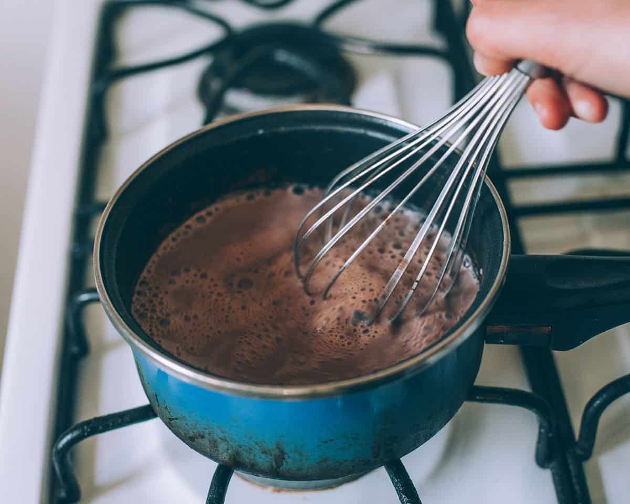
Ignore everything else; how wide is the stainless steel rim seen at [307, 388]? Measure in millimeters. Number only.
138
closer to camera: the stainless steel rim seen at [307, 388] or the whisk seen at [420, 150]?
stainless steel rim
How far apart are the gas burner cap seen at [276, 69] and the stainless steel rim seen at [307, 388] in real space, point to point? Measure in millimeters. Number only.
269
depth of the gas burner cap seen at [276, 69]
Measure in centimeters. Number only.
59.4
